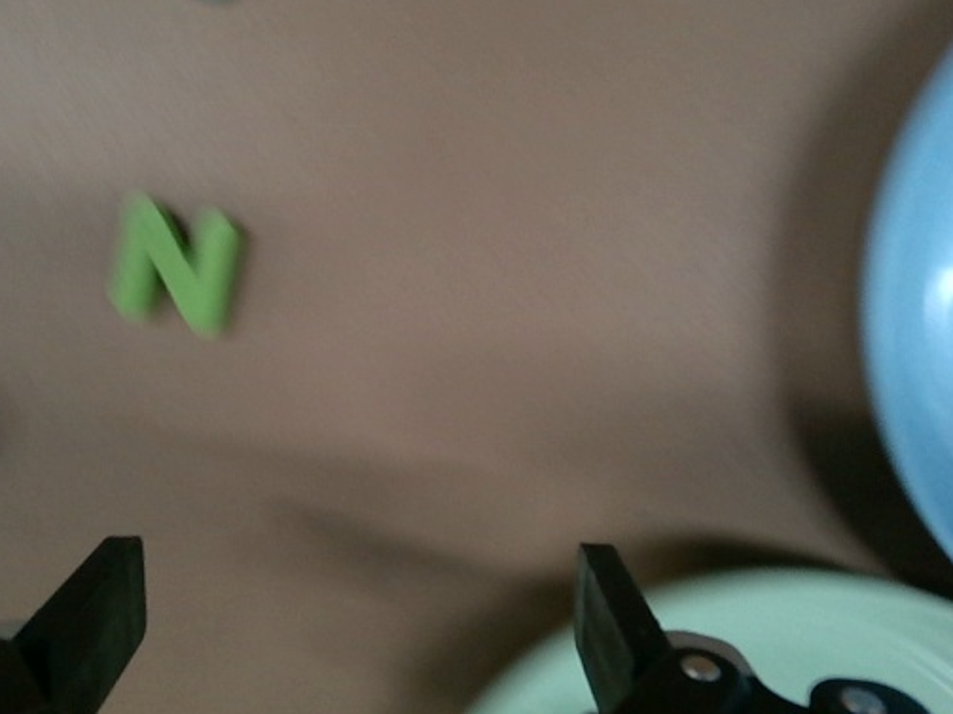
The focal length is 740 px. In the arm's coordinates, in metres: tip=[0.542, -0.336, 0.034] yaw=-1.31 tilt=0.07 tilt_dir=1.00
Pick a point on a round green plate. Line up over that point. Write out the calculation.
Round green plate: at (808, 627)
Where the gripper would land: (377, 517)
Error right in the picture: about 0.112 m
Error up in the picture: about -0.026 m
Picture right, in the arm's axes = (cos(yaw), sin(yaw)) = (cos(-1.31), sin(-1.31)) = (0.258, -0.966)
Picture up, in the arm's axes = (-sin(yaw), cos(yaw)) = (0.966, 0.258)
Move = error right * picture right + error up * picture up = 0.112 * (0.258, -0.966) + (-0.026) * (0.966, 0.258) = (0.004, -0.115) m
Target = tip + move = (0.542, -0.336) + (0.004, -0.115) = (0.546, -0.451) m
Distance to move = sqrt(0.004^2 + (-0.115)^2) = 0.115 m
Lined up before the move (within 0.02 m)? 0.115 >= 0.02, so no
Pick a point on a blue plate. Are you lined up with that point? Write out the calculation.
Blue plate: at (938, 235)
Where the gripper would land: (377, 517)
Error right in the picture: about 0.143 m
Error up in the picture: about 0.075 m
Picture right, in the arm's axes = (cos(yaw), sin(yaw)) = (cos(-1.31), sin(-1.31)) = (0.258, -0.966)
Picture up, in the arm's axes = (-sin(yaw), cos(yaw)) = (0.966, 0.258)
Move = error right * picture right + error up * picture up = 0.143 * (0.258, -0.966) + 0.075 * (0.966, 0.258) = (0.109, -0.119) m
Target = tip + move = (0.542, -0.336) + (0.109, -0.119) = (0.651, -0.455) m
Distance to move = sqrt(0.109^2 + (-0.119)^2) = 0.161 m
Lined up (within 0.02 m)? 0.161 >= 0.02, so no
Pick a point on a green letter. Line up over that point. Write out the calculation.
Green letter: at (156, 258)
Where the gripper would land: (377, 517)
Error right in the picture: about -0.057 m
Error up in the picture: about 0.073 m
Picture right, in the arm's axes = (cos(yaw), sin(yaw)) = (cos(-1.31), sin(-1.31)) = (0.258, -0.966)
Picture up, in the arm's axes = (-sin(yaw), cos(yaw)) = (0.966, 0.258)
Move = error right * picture right + error up * picture up = -0.057 * (0.258, -0.966) + 0.073 * (0.966, 0.258) = (0.056, 0.074) m
Target = tip + move = (0.542, -0.336) + (0.056, 0.074) = (0.598, -0.262) m
Distance to move = sqrt(0.056^2 + 0.074^2) = 0.093 m
Lined up before the move (within 0.02 m)? 0.093 >= 0.02, so no
